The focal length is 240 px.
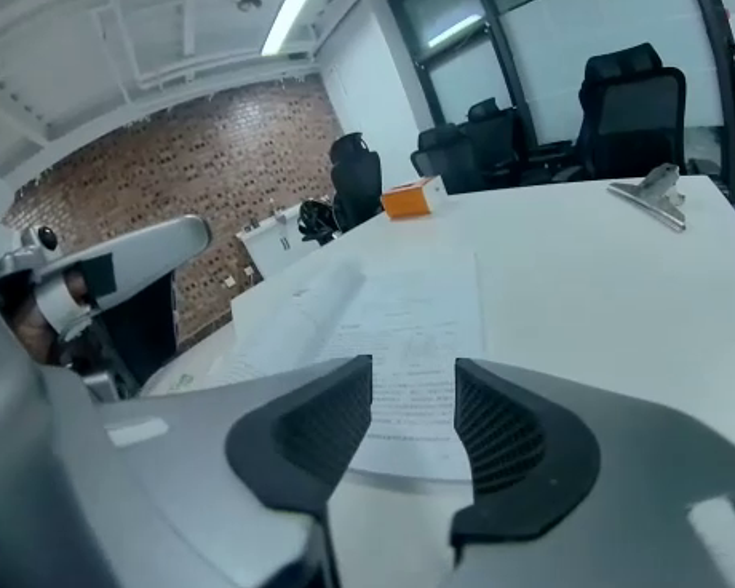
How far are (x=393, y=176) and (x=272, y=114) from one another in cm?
167.8

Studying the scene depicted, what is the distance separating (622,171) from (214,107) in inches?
139.02

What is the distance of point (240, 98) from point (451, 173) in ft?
8.453

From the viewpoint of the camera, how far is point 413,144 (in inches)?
82.54

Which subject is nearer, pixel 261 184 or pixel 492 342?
pixel 492 342

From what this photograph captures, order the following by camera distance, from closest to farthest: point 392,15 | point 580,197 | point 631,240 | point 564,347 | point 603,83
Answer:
1. point 564,347
2. point 631,240
3. point 580,197
4. point 603,83
5. point 392,15

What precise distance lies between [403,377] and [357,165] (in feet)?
4.489

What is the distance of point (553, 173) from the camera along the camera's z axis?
1084mm

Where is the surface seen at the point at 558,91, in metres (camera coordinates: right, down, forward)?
(1.414, -1.477, 1.041)

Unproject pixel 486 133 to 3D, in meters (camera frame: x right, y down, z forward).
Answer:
(0.964, -1.308, 1.536)

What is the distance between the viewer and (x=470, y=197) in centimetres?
50.4

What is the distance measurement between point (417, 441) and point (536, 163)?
164.5 cm

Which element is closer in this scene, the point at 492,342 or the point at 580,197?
the point at 492,342

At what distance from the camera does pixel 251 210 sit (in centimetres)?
254.2

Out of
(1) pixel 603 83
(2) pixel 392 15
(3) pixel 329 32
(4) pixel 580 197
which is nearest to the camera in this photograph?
(4) pixel 580 197

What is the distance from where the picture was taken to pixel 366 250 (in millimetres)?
488

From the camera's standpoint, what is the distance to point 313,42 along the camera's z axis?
1905 mm

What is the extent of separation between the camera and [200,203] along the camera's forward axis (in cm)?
224.9

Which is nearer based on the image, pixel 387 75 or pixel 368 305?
pixel 368 305

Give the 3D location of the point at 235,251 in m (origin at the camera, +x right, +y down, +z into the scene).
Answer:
(-1.479, -0.418, 2.575)

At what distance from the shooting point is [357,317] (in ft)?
0.967

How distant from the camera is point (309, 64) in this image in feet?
7.343

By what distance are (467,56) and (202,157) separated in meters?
2.839
